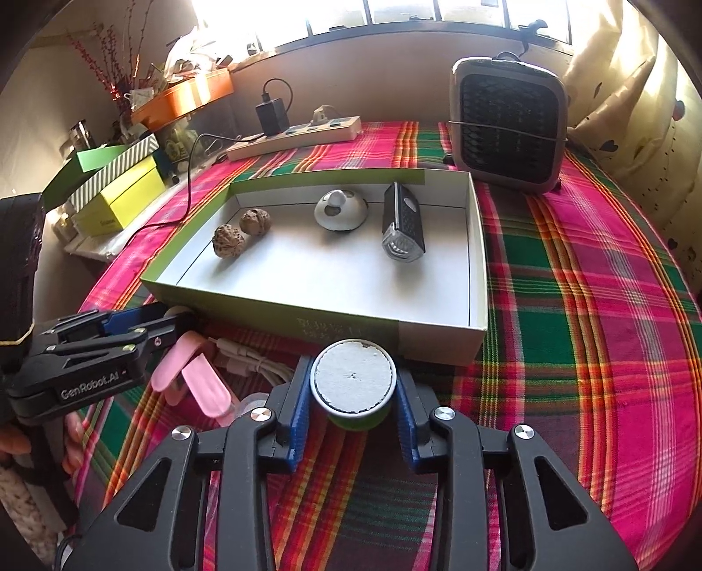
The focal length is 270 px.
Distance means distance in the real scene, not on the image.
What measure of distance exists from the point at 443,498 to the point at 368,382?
0.179 ft

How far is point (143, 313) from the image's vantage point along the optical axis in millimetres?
165

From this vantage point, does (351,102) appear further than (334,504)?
Yes

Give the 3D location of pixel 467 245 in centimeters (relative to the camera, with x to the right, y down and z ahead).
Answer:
(8.4, -3.5, 17.6)

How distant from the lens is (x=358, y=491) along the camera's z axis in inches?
3.78

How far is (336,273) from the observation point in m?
0.182

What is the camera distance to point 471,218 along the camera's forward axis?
6.67 inches

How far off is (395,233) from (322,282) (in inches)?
2.26

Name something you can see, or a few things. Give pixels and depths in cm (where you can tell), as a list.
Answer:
- white lid [353,380]: 10.0 cm
- small fan heater [509,127]: 17.4 cm
- shallow green-sided box [478,264]
- pink clip [197,377]: 12.1 cm
- white cable [259,362]
- black flashlight [402,224]: 16.2 cm

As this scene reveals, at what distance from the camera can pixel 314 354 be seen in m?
0.145

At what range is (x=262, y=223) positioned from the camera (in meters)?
0.215

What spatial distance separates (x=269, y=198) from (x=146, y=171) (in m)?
0.392

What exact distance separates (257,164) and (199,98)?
27.3cm

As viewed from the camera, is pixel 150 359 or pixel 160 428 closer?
pixel 160 428

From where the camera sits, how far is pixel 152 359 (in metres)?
0.163

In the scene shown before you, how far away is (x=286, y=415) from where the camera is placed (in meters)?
0.078

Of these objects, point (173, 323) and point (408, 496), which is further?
point (173, 323)

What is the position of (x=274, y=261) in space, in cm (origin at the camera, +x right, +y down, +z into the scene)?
(-5.7, -2.6, 20.2)
